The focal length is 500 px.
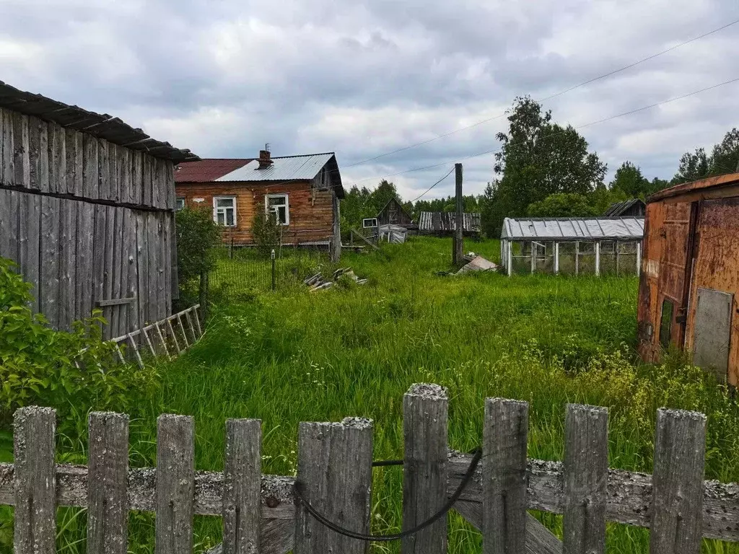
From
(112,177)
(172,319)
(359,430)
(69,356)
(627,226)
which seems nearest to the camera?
(359,430)

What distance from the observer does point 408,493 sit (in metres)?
1.56

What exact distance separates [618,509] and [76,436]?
3790 millimetres

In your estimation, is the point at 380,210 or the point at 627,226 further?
the point at 380,210

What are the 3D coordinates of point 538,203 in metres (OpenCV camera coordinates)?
(12.18, -5.30, 36.41)

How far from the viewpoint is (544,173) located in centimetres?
4025

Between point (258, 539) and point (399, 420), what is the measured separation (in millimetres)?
3004

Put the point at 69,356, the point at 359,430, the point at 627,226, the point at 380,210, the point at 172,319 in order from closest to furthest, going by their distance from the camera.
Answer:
1. the point at 359,430
2. the point at 69,356
3. the point at 172,319
4. the point at 627,226
5. the point at 380,210

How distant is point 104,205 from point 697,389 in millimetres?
7812

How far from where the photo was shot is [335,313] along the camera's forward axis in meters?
10.4

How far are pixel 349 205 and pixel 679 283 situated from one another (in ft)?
160

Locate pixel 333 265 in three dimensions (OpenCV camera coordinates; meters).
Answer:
(-1.47, -0.46, 20.67)

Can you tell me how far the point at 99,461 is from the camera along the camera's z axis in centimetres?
166

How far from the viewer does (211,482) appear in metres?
1.66

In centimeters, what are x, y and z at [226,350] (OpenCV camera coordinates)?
(-198, 102, 700)

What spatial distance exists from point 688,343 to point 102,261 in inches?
314

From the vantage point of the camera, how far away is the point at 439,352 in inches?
276

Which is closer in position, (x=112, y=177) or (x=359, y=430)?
(x=359, y=430)

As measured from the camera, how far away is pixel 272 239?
73.2 feet

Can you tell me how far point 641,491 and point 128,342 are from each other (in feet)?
24.6

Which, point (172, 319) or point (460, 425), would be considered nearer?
point (460, 425)

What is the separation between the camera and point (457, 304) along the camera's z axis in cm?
1188

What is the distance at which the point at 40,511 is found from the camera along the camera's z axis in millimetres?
1732
